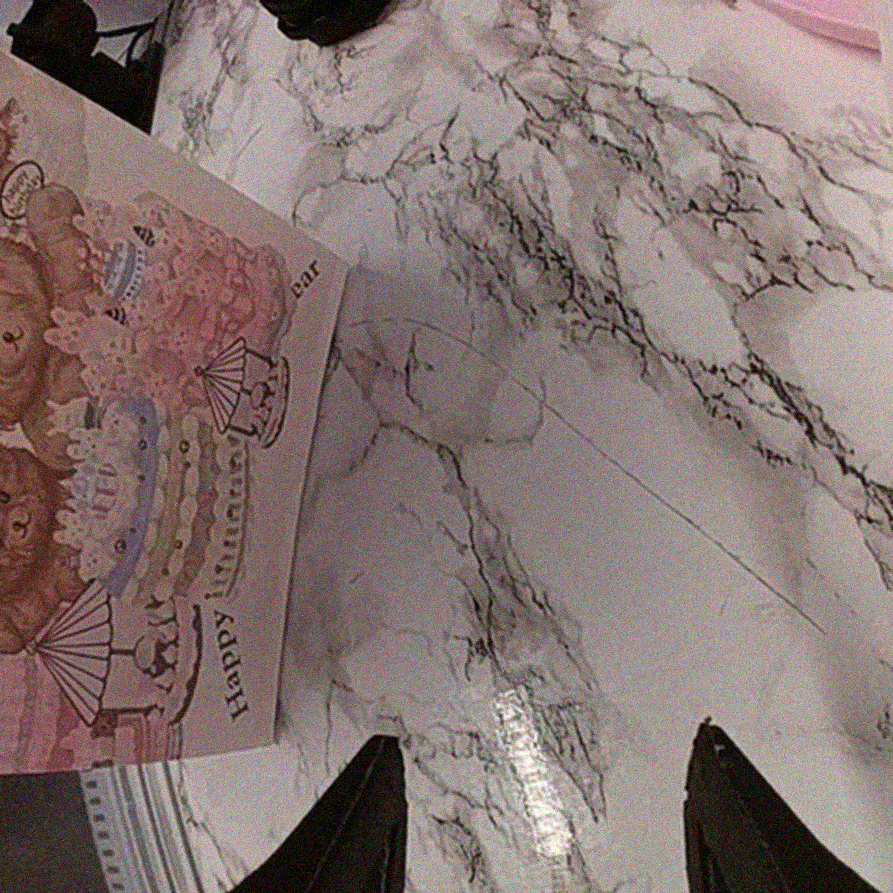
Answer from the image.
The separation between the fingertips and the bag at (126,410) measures 16.6 cm.
